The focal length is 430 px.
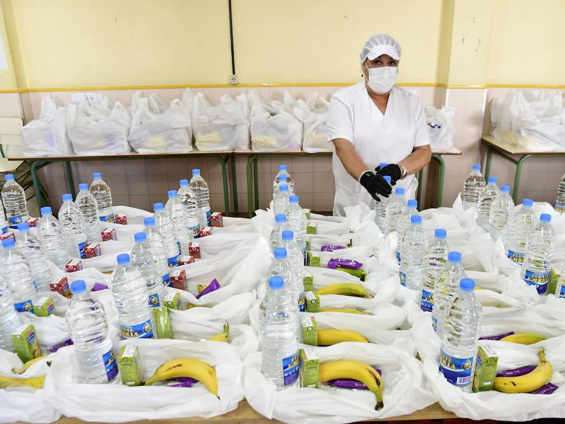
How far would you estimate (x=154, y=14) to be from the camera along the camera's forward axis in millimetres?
4283

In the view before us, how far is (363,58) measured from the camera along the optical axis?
257 centimetres

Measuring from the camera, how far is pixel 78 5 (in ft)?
14.0

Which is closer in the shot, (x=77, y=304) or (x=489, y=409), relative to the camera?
(x=489, y=409)

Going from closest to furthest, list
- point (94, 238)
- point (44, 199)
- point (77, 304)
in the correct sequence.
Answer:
point (77, 304) < point (94, 238) < point (44, 199)

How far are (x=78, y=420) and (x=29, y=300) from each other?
55 cm

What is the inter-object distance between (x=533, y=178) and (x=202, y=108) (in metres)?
3.58

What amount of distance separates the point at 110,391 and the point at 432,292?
3.49ft

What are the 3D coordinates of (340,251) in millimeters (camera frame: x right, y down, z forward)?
(263, 181, 1952)

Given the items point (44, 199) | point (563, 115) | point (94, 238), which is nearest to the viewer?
point (94, 238)

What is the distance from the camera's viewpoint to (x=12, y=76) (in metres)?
4.33

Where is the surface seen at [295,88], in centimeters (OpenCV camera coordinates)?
(13, -126, 443)

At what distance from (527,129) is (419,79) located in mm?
1178

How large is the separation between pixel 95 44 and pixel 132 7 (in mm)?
530

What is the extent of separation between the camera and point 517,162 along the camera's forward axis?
151 inches

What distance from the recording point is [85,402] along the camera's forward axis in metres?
1.21

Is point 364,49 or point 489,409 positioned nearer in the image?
point 489,409

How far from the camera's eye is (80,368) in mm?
1311

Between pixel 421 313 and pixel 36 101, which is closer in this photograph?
pixel 421 313

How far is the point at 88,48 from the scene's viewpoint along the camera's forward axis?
4.39 metres

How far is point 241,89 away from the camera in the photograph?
14.6 feet

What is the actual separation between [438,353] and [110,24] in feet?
14.2

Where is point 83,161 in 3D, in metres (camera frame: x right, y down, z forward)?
(-2.09, -0.54, 4.68)
